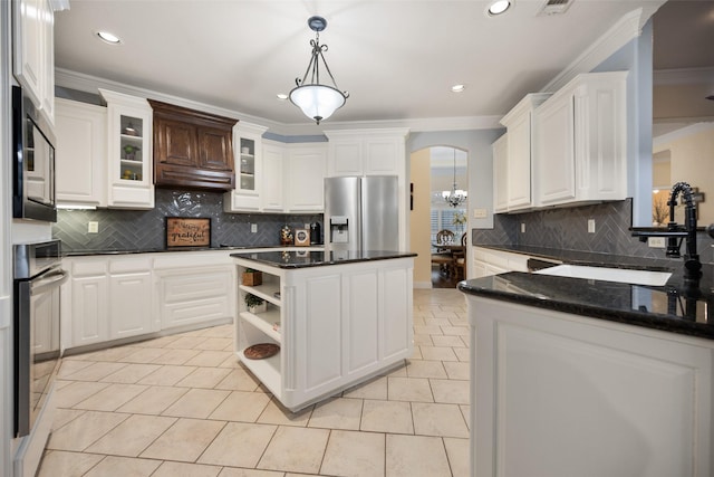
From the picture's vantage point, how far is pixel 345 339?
6.18 feet

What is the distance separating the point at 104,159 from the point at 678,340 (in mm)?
3962

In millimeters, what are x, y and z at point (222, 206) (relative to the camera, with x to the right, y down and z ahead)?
(-1805, -434, 3902)

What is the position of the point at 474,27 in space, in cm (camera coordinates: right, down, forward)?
(92, -164, 226)

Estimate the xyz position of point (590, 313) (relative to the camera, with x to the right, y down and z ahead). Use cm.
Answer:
(52, 17, 65)

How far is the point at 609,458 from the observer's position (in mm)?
644

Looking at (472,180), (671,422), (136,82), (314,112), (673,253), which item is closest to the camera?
(671,422)

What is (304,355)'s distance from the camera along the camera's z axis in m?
1.70

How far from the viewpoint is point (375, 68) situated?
9.37ft

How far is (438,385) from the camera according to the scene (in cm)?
202

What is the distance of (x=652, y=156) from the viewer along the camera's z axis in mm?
2143

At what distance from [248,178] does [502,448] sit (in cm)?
383

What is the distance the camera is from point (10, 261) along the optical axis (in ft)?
3.34

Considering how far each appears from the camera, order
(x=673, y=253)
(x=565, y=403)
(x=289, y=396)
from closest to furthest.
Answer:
(x=565, y=403)
(x=673, y=253)
(x=289, y=396)

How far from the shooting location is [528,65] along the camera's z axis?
2.80 m

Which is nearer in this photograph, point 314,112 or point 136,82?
point 314,112

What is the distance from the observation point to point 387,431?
157 centimetres

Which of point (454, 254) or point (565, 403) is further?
point (454, 254)

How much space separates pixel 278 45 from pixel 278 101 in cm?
119

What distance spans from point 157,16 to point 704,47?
4.37 meters

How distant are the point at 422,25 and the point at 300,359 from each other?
2.54 m

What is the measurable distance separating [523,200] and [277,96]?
3.06 m

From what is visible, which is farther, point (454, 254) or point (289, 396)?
point (454, 254)
